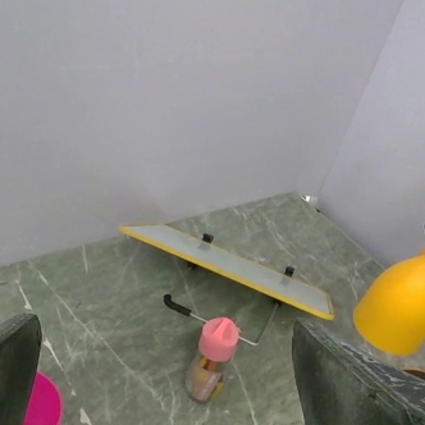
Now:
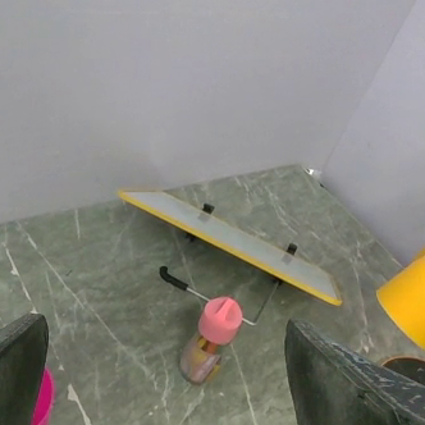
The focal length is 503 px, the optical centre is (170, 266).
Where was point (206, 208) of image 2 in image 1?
[206, 237]
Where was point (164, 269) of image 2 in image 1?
[168, 297]
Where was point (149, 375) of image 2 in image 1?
[156, 397]
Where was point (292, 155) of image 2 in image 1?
[287, 183]
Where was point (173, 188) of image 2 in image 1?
[174, 221]
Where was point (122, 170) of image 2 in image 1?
[124, 207]
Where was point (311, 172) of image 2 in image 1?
[307, 198]
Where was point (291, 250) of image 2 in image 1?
[288, 272]
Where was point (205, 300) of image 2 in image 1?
[205, 322]
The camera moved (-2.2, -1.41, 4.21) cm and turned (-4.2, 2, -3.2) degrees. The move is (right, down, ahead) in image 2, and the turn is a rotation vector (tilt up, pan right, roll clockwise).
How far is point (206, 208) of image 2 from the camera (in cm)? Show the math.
Match in image 1: (206, 237)
Lens distortion: small
Corrected for the turn = (206, 237) rotated by (4.2, -2, 3.2) degrees = (191, 201)
Parallax in x = 191 - 206 = -15 px
Pixels from centre = 191 - 170 = 21 px
Depth = (focal length * move right - pixels from centre * move ahead) / parallax = (503 * (-2.2) - 21 * 4.21) / (-15) = (-1106.6 - 88.41) / (-15) = -1195.01 / (-15) = 79.7 cm
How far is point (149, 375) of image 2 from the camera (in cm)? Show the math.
Match in image 1: (156, 397)
Lens distortion: small
Corrected for the turn = (156, 397) rotated by (4.2, -2, 3.2) degrees = (133, 357)
Parallax in y = 357 - 375 = -18 px
Pixels from centre = 357 - 266 = 91 px
Depth = (focal length * move down - pixels from centre * move ahead) / parallax = (503 * (-1.41) - 91 * 4.21) / (-18) = (-709.23 - 383.11) / (-18) = -1092.34 / (-18) = 60.7 cm
